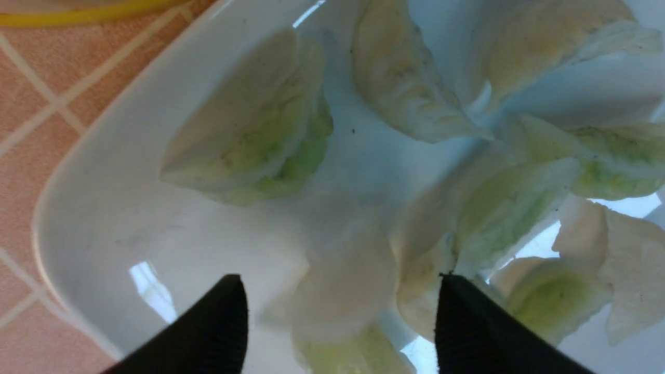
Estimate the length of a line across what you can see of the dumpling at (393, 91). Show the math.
Actual size ~ 2.2 cm
Opposite edges: (371, 106), (435, 66)
Size in the image = sqrt((435 - 371)**2 + (106 - 66)**2) = 75 px
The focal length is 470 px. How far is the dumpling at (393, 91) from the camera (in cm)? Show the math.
Depth = focal length * actual size / size in the image = 470 * 2.2 / 75 = 13.8 cm
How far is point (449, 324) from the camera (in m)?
0.107
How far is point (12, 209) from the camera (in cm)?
14.1
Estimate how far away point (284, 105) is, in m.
0.125
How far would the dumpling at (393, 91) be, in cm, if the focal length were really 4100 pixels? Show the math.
Depth = focal length * actual size / size in the image = 4100 * 2.2 / 75 = 120.3 cm
